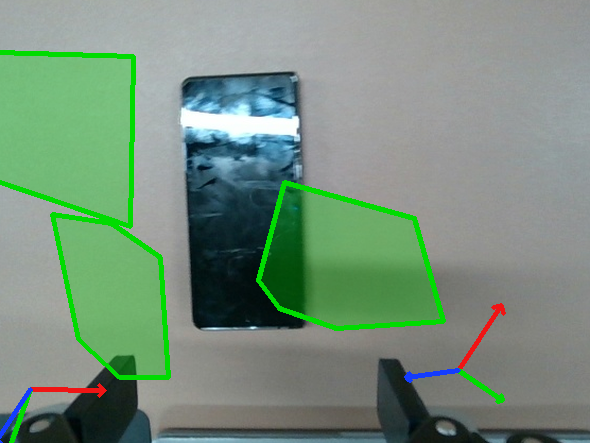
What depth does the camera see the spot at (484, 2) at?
~9.9 inches
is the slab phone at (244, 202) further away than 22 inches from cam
Nope
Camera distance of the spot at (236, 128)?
~9.9 inches
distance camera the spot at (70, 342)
~10.7 inches
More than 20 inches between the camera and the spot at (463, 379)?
Nope
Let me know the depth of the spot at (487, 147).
~10.2 inches
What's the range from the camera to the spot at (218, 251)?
~10.2 inches
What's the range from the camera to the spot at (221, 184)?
~10.0 inches
